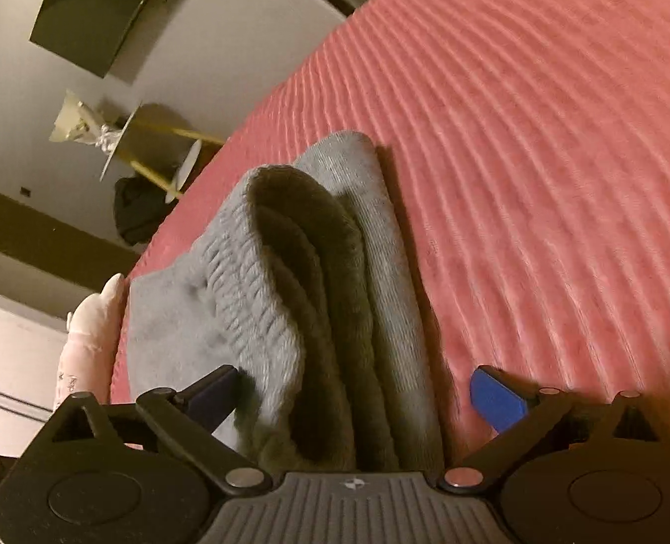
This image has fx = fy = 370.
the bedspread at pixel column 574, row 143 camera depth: 6 inches
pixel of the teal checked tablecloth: teal checked tablecloth not visible
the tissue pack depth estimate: no tissue pack in view
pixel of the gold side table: column 161, row 148
